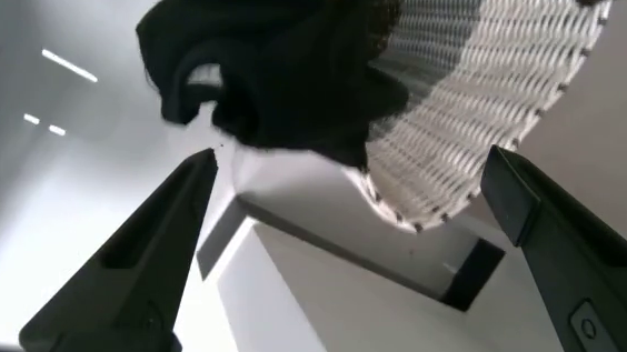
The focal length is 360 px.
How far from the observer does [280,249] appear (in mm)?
609

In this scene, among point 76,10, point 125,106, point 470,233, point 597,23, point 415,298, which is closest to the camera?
point 597,23

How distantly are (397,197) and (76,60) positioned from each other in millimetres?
520

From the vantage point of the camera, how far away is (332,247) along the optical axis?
880mm

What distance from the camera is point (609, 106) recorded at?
0.788 meters

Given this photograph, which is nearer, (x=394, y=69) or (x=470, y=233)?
(x=394, y=69)

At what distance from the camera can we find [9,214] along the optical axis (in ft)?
1.938

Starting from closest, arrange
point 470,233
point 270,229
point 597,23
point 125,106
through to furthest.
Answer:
point 597,23, point 125,106, point 270,229, point 470,233

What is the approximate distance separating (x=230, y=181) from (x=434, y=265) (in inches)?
26.14

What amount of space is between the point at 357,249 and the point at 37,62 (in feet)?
2.420

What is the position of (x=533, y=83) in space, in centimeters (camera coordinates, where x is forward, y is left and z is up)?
(34.6, -21.9, 9.2)

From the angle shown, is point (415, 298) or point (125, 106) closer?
point (125, 106)

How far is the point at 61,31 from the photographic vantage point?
0.524 metres

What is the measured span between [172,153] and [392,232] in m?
0.587

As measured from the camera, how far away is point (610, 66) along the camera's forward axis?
2.663 ft

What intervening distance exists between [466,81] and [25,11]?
1.962 ft

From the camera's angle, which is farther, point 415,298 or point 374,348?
point 415,298

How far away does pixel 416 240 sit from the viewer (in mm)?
998

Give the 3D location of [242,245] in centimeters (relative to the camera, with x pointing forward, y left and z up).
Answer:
(62.7, 12.1, -12.0)

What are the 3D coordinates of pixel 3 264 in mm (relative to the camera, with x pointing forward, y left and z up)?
(618, 523, -150)

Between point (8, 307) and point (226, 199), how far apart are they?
1.373 feet

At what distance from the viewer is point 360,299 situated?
60.2 cm

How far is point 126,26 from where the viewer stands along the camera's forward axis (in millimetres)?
553
